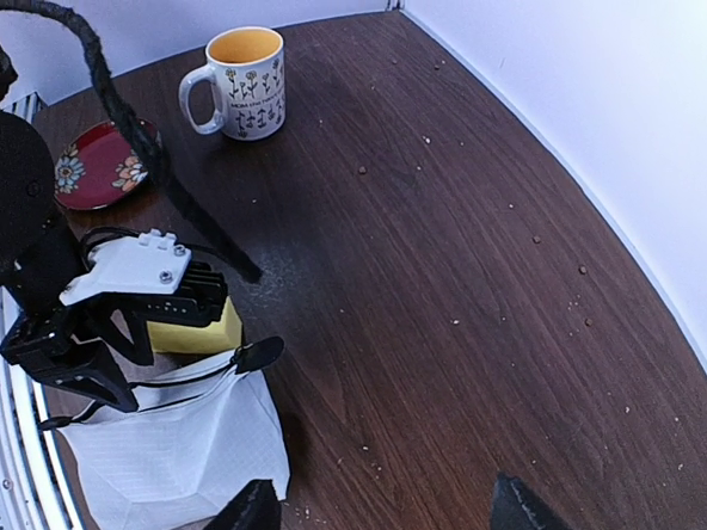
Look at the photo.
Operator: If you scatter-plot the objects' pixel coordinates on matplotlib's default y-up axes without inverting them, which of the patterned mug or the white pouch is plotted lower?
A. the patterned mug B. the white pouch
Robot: A. the patterned mug
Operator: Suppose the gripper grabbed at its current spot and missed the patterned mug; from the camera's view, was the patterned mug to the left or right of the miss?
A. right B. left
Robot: B. left
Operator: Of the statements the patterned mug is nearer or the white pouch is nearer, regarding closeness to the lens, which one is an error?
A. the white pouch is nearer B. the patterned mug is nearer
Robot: B. the patterned mug is nearer
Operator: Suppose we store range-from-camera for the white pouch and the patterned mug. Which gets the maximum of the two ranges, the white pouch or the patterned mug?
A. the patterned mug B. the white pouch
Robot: A. the patterned mug
